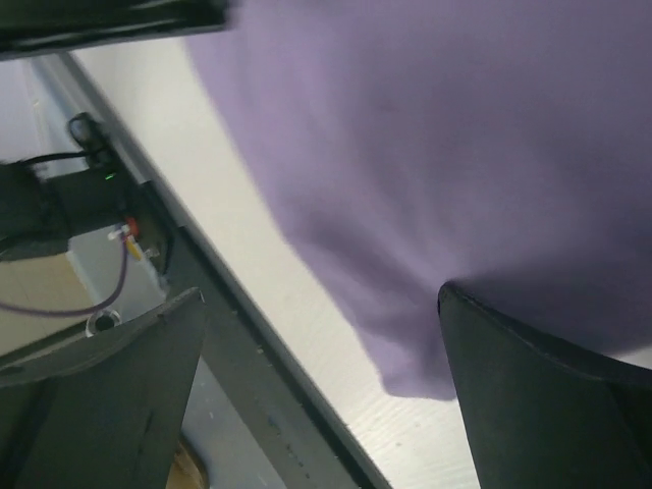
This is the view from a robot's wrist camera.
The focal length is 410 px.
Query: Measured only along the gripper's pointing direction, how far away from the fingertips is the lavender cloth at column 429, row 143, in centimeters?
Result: 5.5 cm
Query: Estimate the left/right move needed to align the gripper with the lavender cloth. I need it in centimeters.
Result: 4.3 cm to the right
